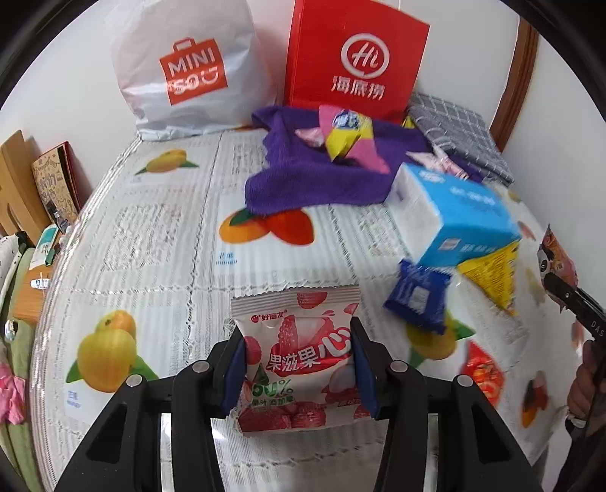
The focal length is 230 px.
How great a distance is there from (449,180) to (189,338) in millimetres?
267

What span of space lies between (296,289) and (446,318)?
14.2cm

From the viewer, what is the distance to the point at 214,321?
144 millimetres

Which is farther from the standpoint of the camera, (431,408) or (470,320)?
(470,320)

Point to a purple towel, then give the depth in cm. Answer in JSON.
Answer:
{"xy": [311, 182], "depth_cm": 20.8}

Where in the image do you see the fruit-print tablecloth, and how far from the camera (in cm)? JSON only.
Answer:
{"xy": [159, 241], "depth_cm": 17.6}

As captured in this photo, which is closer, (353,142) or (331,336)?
(331,336)

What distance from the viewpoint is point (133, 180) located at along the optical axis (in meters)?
0.23

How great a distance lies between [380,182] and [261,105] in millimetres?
243

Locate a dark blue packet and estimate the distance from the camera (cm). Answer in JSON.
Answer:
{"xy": [416, 299], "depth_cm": 15.8}

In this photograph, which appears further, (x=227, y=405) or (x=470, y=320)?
(x=470, y=320)

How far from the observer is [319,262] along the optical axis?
0.18 metres

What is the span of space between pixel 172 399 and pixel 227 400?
0.02 metres

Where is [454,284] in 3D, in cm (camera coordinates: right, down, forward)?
(15.1, 2.1, 18.9)

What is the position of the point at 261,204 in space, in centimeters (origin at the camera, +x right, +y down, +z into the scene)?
(-3.3, -5.2, 20.1)

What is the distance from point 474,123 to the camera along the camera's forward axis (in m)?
0.42

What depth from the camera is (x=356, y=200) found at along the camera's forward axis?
9.02 inches

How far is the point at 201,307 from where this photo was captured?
14.8cm

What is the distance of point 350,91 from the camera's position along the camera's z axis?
0.31 metres

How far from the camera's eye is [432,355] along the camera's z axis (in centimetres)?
14.3

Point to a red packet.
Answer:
[480,379]
